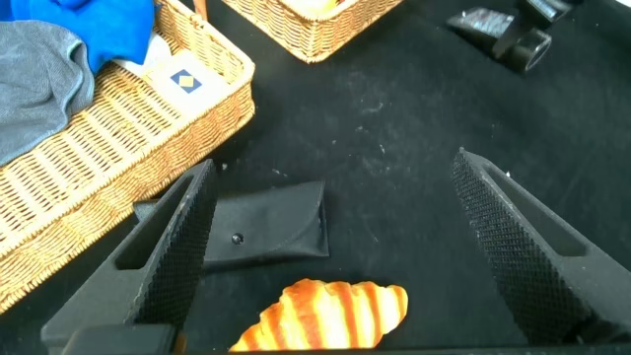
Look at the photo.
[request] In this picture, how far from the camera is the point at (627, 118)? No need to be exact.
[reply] Approximately 43 cm
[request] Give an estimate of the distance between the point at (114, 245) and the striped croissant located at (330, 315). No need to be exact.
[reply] Approximately 21 cm
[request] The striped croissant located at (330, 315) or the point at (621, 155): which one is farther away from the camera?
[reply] The point at (621, 155)
